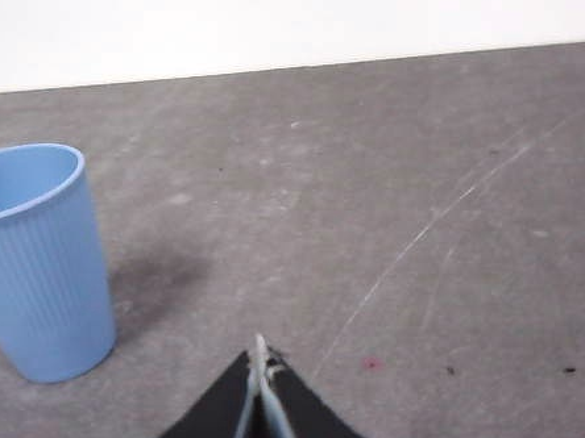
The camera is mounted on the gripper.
Of the two, the spot at [514, 355] and the spot at [199, 45], which one is farther back? Answer: The spot at [199, 45]
What's the depth of the spot at [420, 208] in this frame? (Unit: inches) Roughly is fine. Answer: 17 inches
please estimate depth for the spot at [472, 291]
(Unit: inches) Roughly is fine. Answer: 13 inches
